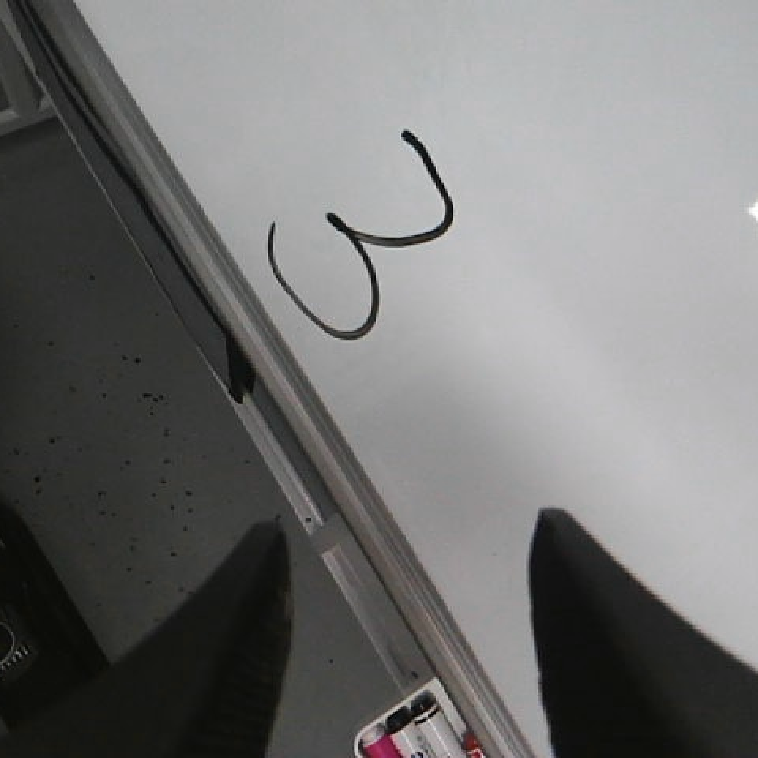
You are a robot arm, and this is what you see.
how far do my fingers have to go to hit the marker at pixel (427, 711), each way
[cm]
0.9 cm to the right, 26.7 cm down, 24.3 cm forward
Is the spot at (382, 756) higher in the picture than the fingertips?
no
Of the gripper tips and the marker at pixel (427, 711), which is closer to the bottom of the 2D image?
the marker at pixel (427, 711)
